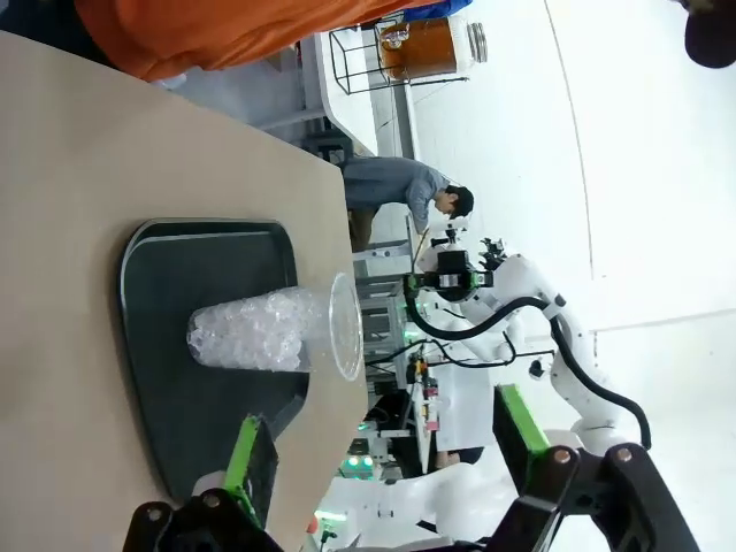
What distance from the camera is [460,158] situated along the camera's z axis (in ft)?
13.291

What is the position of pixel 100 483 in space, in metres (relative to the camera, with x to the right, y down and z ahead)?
(-0.204, 0.135, 0.233)

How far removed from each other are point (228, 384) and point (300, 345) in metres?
0.151

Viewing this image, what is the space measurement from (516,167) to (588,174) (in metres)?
0.781

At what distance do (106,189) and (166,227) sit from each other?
0.066 m

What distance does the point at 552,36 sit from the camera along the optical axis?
3.560 meters

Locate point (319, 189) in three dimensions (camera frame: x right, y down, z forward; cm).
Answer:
(-11.2, -20.4, 74.4)

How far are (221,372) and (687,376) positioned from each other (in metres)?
5.249

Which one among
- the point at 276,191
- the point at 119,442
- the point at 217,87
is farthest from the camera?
the point at 217,87

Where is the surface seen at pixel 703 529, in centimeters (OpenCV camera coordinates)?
(389.8, 277.7, 329.9)

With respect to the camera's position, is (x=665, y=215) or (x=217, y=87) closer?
(x=217, y=87)

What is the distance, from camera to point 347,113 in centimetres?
96.1

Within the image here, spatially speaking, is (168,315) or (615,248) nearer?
(168,315)

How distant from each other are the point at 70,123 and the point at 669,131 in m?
5.049

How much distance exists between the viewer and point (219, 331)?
1.106 ft

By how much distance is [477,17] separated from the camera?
3.668m

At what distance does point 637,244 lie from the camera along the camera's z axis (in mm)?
3851

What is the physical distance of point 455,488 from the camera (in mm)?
808

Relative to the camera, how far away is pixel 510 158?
155.92 inches

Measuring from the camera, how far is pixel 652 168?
3.656 m

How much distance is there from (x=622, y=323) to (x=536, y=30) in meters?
3.337

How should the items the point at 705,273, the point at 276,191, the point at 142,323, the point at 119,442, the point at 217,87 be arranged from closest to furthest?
the point at 119,442 < the point at 142,323 < the point at 276,191 < the point at 217,87 < the point at 705,273

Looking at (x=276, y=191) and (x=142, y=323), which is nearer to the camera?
(x=142, y=323)
